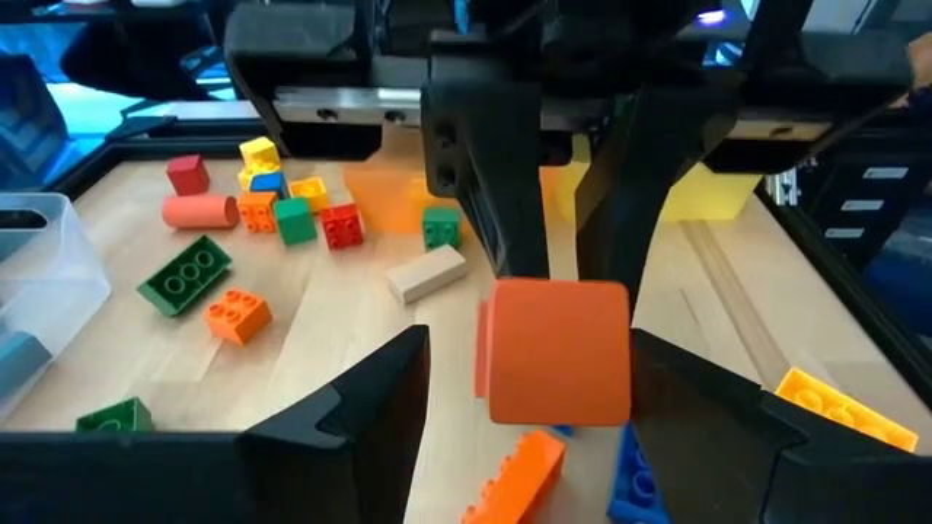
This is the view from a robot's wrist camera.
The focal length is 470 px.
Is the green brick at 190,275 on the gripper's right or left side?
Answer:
Left.
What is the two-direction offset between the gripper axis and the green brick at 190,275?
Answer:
Left 23.6cm, down 8.0cm.
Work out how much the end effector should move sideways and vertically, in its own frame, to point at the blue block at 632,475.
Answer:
Right 7.4cm, down 13.0cm.
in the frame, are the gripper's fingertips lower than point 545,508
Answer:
No.
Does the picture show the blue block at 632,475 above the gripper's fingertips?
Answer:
No.
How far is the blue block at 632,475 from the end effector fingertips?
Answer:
About 17.8cm.
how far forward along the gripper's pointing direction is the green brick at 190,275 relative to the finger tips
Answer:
About 25.3cm.
